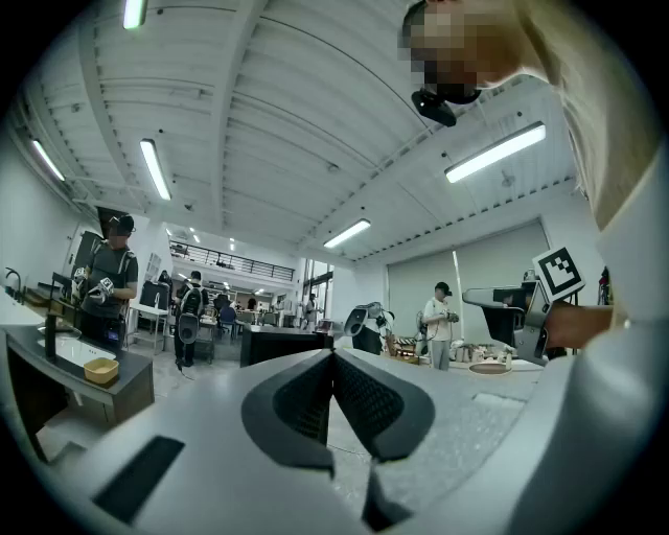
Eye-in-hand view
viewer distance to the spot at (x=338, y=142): 1.480 m
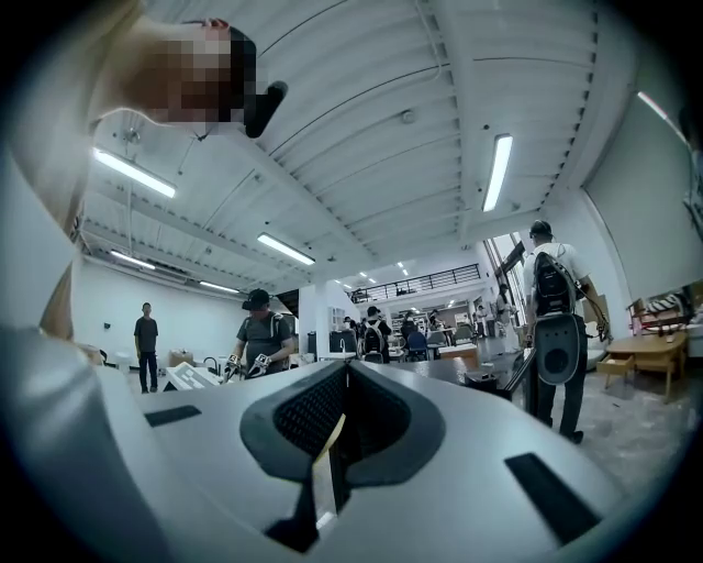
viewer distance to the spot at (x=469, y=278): 4.020 m
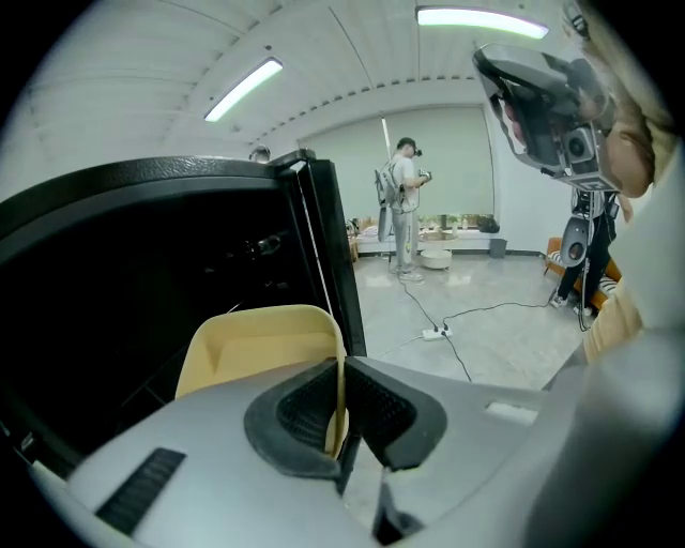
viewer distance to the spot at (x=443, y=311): 1.221 m
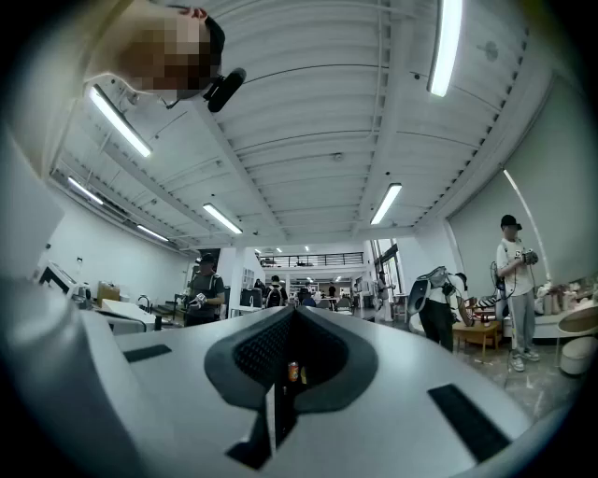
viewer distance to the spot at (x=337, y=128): 1.389 m
